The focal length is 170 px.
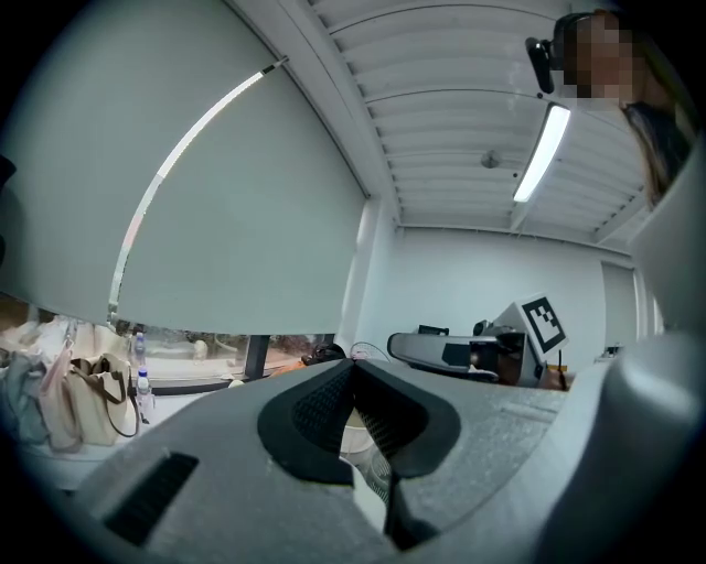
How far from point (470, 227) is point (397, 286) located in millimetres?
1628

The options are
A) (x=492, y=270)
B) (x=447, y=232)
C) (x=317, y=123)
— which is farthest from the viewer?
(x=447, y=232)

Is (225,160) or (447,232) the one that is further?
(447,232)

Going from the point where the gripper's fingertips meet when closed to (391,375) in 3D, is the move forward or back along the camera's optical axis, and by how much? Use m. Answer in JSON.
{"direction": "back", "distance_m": 0.025}

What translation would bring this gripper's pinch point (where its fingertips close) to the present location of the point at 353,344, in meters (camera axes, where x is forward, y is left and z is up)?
(1.610, -0.002, -0.692)

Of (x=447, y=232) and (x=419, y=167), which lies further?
(x=447, y=232)

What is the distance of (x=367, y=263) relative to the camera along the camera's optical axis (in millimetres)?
1939

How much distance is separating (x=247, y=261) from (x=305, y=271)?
485 millimetres

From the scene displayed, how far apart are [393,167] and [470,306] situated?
231.5 centimetres

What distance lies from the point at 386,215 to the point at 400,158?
0.83 meters

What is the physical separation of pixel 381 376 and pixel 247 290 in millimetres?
978

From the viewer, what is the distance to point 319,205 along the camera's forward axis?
1.35 metres

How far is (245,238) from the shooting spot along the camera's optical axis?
0.81m

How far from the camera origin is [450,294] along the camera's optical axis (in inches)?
94.46

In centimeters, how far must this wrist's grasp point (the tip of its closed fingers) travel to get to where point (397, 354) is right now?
5.9

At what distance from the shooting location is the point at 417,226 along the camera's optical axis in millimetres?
2844

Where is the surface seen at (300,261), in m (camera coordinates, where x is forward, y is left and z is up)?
(1.226, 0.391, 0.102)

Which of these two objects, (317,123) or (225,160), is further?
(317,123)

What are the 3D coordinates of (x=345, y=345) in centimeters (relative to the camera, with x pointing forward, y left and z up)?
(174.3, 7.3, -76.8)

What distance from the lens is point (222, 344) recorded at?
99.4cm

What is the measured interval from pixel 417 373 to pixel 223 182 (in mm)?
1023

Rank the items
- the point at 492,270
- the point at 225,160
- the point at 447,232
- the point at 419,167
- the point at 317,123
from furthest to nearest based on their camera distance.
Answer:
the point at 447,232 → the point at 492,270 → the point at 419,167 → the point at 317,123 → the point at 225,160

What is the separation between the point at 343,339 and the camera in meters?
1.77

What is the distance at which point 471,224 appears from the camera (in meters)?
2.44

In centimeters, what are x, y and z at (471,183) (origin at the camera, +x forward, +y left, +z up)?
(184.5, -163.4, 126.4)

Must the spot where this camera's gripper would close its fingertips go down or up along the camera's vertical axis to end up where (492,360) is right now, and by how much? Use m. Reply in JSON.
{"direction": "down", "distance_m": 0.030}

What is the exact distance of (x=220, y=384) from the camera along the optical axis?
29.33 inches
